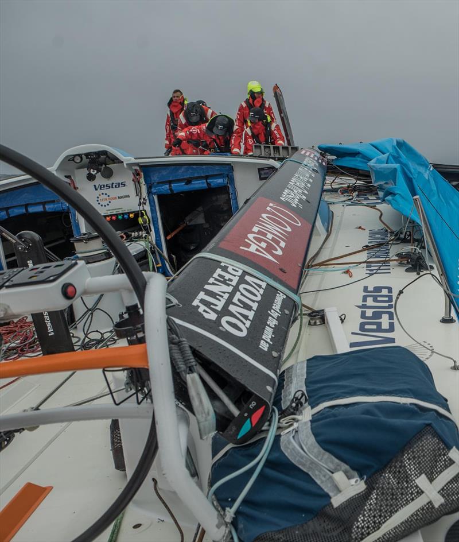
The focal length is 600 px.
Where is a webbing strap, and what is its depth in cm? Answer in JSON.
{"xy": [253, 273], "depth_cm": 288.4}
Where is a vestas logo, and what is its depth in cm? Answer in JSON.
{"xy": [375, 317], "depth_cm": 350.4}
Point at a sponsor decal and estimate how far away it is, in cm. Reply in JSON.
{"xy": [271, 239], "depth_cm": 326.6}
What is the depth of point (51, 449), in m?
3.188
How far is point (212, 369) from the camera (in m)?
2.406
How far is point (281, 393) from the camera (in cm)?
256.0
